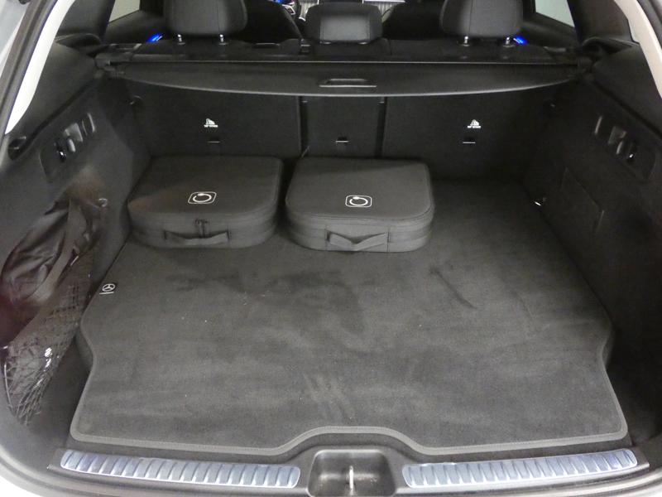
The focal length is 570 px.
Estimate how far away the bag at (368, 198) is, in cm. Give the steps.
Endpoints: (285, 202), (434, 207)
Actual span ≈ 40.0 cm
Span in the image = √((434 - 285)² + (207 - 202)²) = 149 px
Depth = focal length × actual span / span in the image = 570 × 40.0 / 149 = 153.0 cm
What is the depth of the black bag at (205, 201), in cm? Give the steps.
Endpoints: (128, 203), (278, 203)
Actual span ≈ 40.5 cm
Span in the image = 278 - 128 = 150 px
Depth = focal length × actual span / span in the image = 570 × 40.5 / 150 = 153.9 cm
